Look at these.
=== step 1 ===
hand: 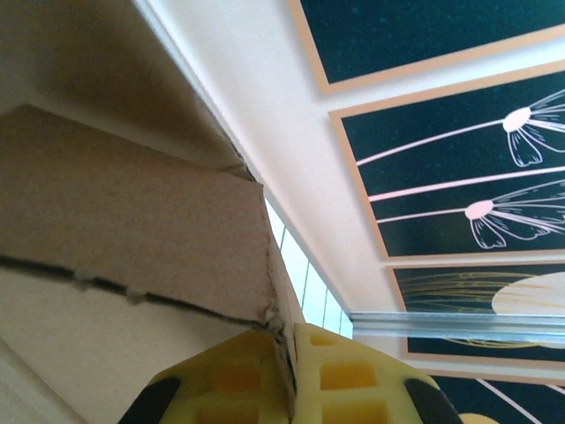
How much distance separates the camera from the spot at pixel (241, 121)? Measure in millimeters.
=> 388 millimetres
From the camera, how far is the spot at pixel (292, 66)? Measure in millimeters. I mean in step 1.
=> 330 millimetres
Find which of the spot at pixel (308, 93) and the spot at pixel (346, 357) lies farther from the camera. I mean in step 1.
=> The spot at pixel (308, 93)
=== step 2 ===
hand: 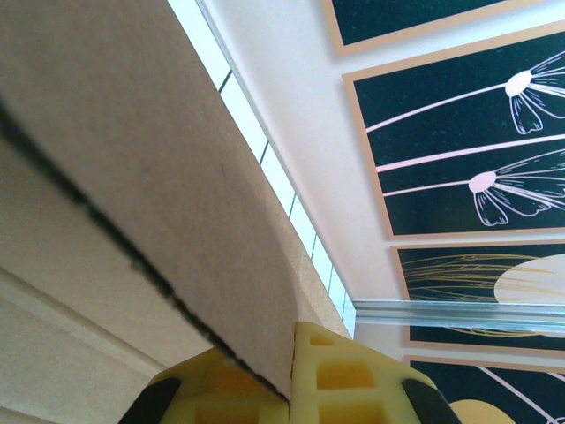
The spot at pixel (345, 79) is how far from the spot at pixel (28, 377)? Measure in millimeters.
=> 382 millimetres
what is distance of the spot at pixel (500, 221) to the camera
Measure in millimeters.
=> 528 millimetres
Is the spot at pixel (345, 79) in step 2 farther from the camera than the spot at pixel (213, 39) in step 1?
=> Yep
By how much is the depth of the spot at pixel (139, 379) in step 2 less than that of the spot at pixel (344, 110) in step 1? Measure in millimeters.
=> 131 millimetres
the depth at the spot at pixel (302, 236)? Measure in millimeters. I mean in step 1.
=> 559 millimetres
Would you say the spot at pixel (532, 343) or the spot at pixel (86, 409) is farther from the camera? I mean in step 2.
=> The spot at pixel (532, 343)
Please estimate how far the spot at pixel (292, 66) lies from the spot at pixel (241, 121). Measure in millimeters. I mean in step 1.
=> 88 millimetres
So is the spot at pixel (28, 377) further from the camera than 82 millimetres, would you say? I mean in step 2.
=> Yep
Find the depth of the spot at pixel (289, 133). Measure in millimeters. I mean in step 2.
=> 471 millimetres
